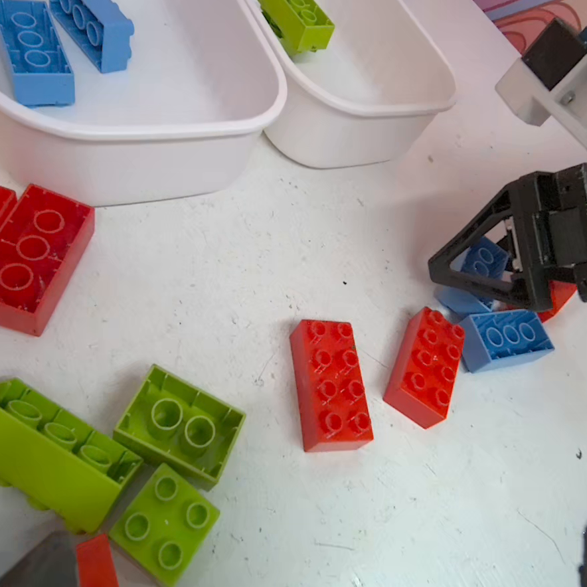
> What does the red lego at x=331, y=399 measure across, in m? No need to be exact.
Roughly 0.03 metres.
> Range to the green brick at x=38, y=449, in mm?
Roughly 159 millimetres.
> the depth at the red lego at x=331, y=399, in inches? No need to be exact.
Roughly 9 inches.
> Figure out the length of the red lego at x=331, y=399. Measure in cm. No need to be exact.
Roughly 6 centimetres.
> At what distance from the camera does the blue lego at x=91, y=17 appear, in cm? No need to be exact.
Roughly 29 centimetres.
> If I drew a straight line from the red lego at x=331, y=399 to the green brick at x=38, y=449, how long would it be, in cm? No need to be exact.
Roughly 13 centimetres.
